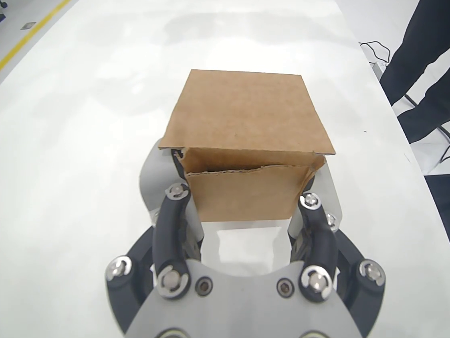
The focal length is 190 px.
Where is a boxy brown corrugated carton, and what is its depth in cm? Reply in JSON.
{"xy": [252, 136], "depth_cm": 9.3}
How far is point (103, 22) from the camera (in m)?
0.35
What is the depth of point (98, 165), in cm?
20.5
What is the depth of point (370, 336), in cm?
13.3
